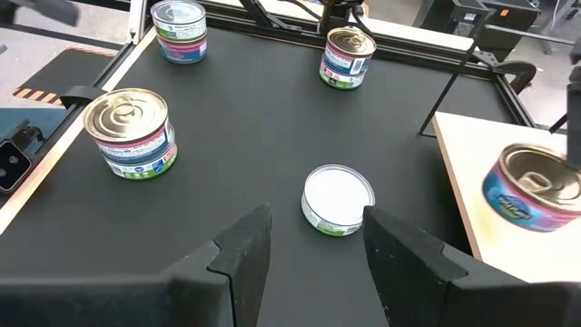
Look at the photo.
Sighting down the gripper, is the tin at pixel (338, 193) within 5 cm of that line? Return JSON.

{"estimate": false}

How much does the wrist need to advance for the fingertips to be even with the tin at pixel (338, 193), in cm? Return JSON.

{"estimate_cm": 22.2}

